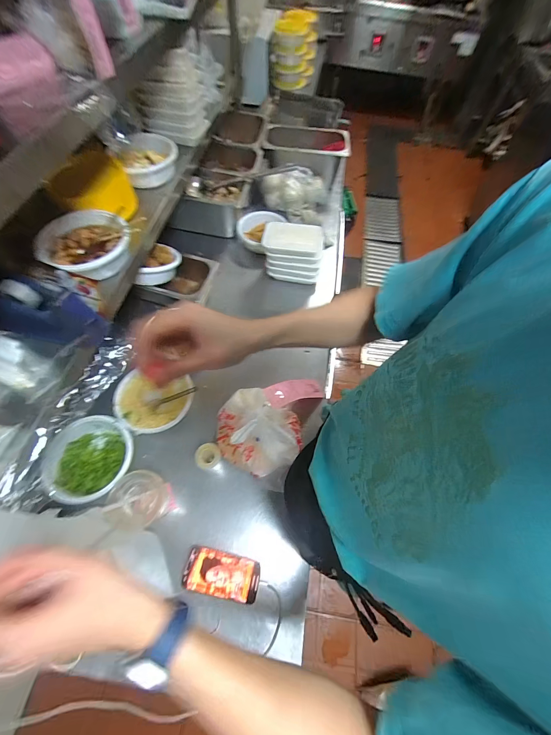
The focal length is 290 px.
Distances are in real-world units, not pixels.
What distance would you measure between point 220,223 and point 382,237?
2099 millimetres

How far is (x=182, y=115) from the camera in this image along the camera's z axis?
74.0cm

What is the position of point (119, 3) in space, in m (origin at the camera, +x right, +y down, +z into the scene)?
(-0.236, -0.552, 0.437)

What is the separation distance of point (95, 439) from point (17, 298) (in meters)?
0.34

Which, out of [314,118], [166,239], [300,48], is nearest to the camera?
[166,239]

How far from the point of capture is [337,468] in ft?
1.30

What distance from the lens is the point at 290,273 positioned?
0.89 m

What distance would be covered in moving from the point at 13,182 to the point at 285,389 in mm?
532

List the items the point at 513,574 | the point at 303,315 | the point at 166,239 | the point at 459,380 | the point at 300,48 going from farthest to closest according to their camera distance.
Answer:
the point at 300,48, the point at 166,239, the point at 303,315, the point at 459,380, the point at 513,574

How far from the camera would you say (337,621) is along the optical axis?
3.729 ft

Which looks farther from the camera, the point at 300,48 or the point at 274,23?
the point at 300,48

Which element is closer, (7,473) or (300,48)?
(7,473)

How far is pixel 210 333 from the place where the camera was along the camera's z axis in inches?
11.63

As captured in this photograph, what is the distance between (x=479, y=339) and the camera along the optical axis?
24.1 centimetres

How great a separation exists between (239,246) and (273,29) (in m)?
0.93

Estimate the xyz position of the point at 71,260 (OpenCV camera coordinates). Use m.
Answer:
(-0.406, -0.212, 0.573)

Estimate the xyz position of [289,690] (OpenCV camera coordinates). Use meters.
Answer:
(0.012, 0.281, 0.251)

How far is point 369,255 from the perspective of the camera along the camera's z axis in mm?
2250

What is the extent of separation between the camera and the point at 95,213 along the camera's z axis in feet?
1.89

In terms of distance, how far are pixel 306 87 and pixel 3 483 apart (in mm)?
2095

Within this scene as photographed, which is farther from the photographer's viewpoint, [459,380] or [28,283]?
[28,283]

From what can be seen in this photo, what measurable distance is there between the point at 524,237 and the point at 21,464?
2.128 ft

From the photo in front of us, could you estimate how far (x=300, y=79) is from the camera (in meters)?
1.46
